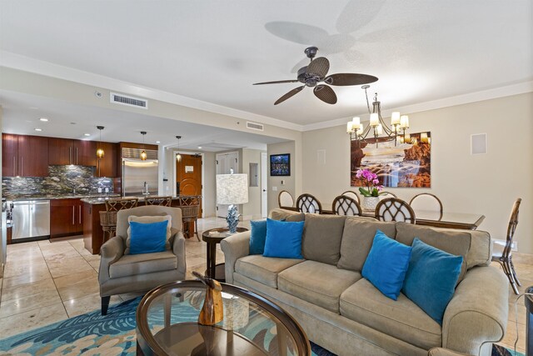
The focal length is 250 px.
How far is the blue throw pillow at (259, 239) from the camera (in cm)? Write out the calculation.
Endpoints: (258, 220), (257, 254)
Physical size ~ 38.7 cm
Apparent size = sqrt((258 - 257)**2 + (254 - 220)**2) = 34 px
Distance from the camera = focal length * physical size / apparent size = 250 * 38.7 / 34 = 284.6 cm
